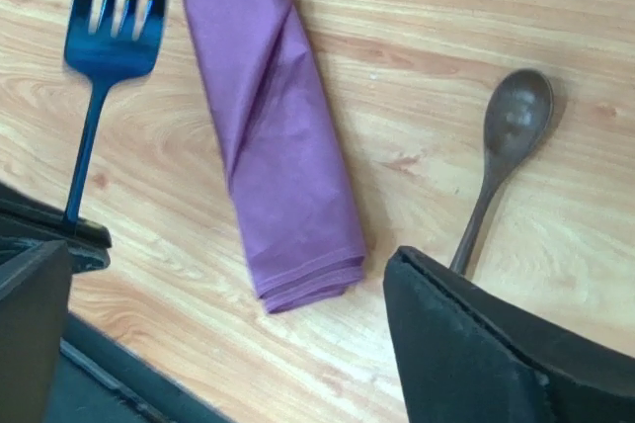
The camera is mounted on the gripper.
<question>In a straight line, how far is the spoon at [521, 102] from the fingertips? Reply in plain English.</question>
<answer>From the end effector fingertips to the spoon at [521, 102] it is 0.247m.</answer>
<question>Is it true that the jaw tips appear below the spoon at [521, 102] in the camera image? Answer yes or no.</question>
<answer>Yes.</answer>
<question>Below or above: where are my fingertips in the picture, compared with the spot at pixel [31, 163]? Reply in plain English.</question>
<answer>In the picture, the fingertips are below the spot at pixel [31, 163].</answer>
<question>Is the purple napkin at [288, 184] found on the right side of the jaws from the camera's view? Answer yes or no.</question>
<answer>yes</answer>
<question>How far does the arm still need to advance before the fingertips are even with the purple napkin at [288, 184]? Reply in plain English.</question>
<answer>For the fingertips to be even with the purple napkin at [288, 184], the arm must advance 0.180m.</answer>
